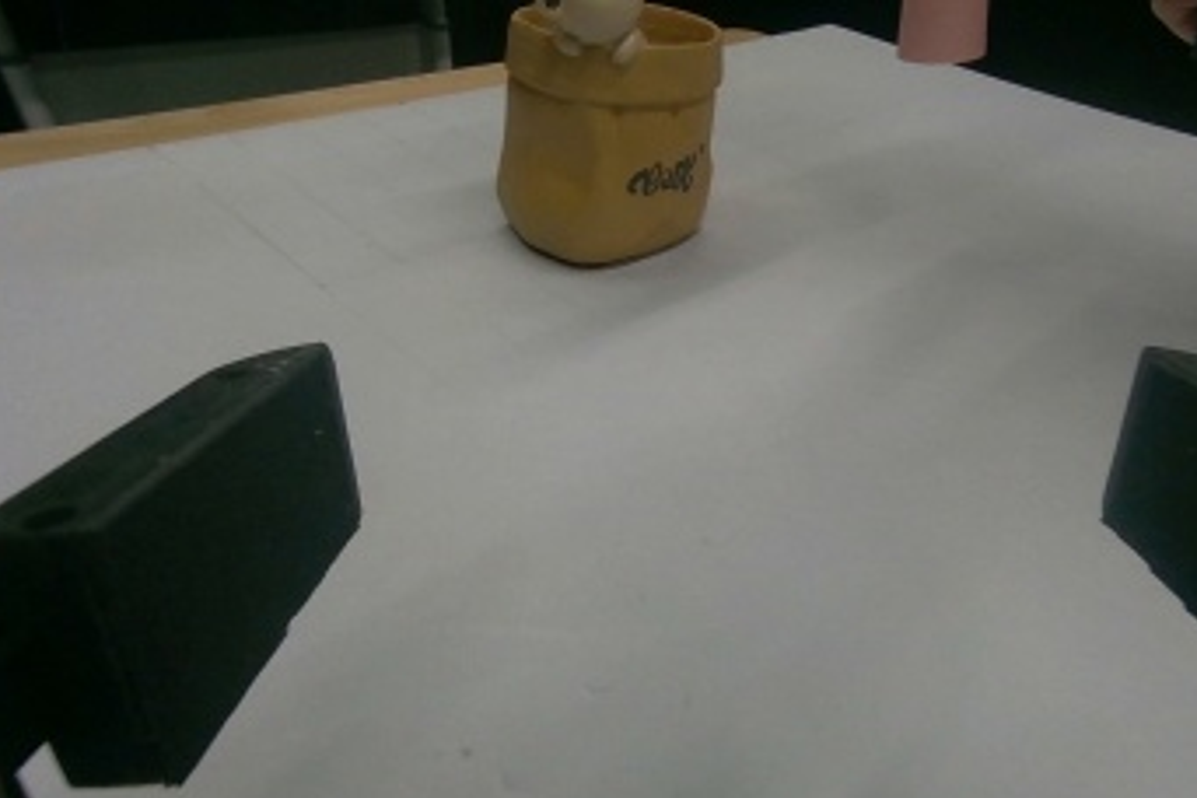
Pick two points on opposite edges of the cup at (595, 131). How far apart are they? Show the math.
Real size ≈ 7.4 cm
Edges: (504, 126), (707, 139)
Size in the image = √((707 - 504)² + (139 - 126)²) = 203 px
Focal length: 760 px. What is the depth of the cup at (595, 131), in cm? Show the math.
Depth = focal length · real size / size in the image = 760 · 7.4 / 203 = 27.7 cm
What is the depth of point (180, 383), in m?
0.21
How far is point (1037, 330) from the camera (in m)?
0.29
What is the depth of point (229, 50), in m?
1.45
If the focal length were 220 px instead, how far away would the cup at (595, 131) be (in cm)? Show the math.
Depth = focal length · real size / size in the image = 220 · 7.4 / 203 = 8.0 cm
